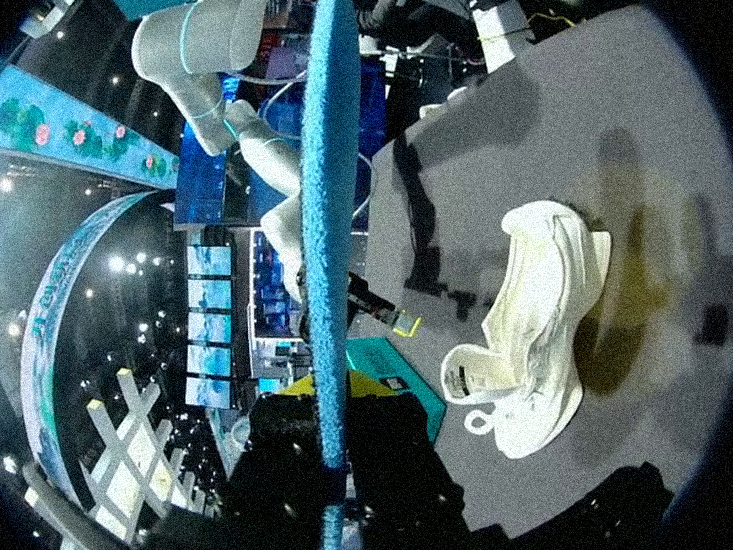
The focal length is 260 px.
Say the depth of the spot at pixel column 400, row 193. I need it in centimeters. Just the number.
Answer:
69.3
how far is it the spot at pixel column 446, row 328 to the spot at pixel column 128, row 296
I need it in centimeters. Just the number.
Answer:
592.4
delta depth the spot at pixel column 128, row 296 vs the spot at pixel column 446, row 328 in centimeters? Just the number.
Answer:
315.6
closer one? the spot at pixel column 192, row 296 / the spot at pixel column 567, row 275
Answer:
spot at pixel column 567, row 275
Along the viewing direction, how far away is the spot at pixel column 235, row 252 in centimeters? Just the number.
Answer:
555.0
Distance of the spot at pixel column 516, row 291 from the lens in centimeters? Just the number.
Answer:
23.4
